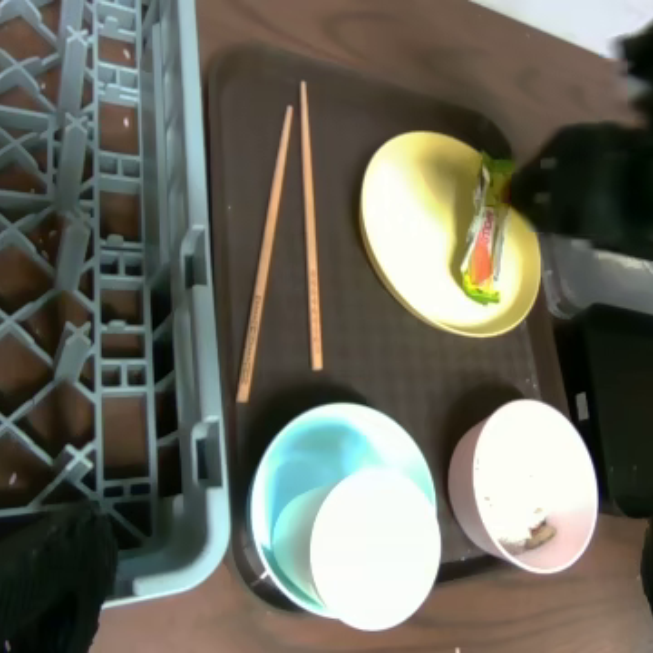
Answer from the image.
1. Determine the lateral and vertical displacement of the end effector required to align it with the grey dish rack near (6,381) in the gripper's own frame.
193 millimetres to the left / 90 millimetres down
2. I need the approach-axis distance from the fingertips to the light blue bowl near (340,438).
235 millimetres
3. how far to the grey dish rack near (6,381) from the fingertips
288 millimetres
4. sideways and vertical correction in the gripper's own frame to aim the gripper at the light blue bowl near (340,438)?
19 millimetres to the left / 156 millimetres down
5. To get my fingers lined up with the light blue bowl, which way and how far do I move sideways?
19 millimetres to the left
